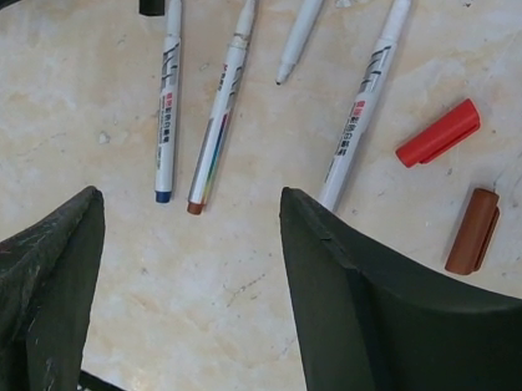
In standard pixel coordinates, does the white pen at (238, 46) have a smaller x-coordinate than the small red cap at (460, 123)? yes
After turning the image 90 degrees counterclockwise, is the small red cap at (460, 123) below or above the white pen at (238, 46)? above
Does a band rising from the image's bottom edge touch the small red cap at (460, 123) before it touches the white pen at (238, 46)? yes
